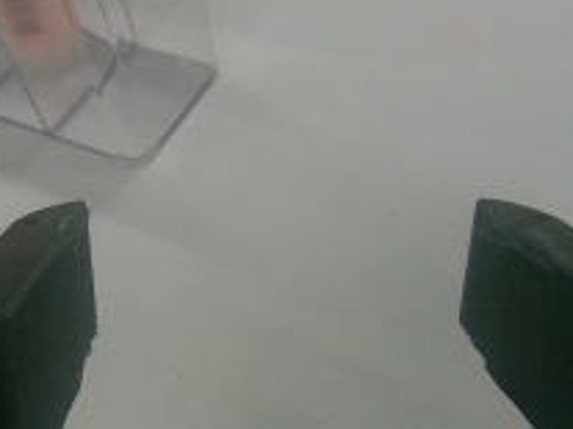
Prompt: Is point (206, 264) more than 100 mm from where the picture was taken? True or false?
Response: true

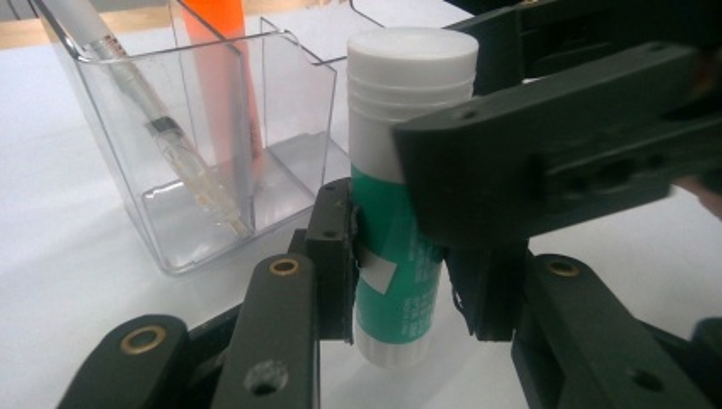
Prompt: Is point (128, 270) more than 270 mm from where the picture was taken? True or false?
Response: false

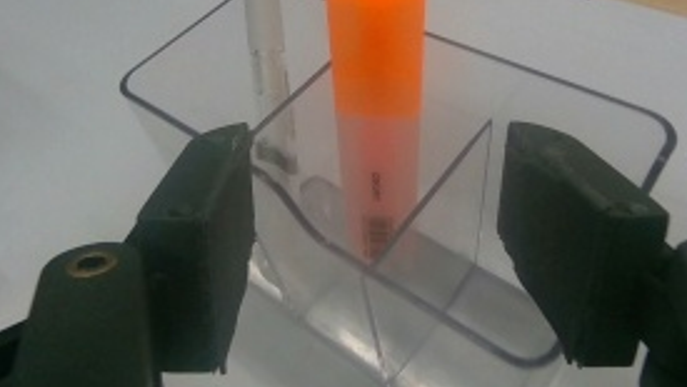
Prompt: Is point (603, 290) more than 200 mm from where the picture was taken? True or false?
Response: false

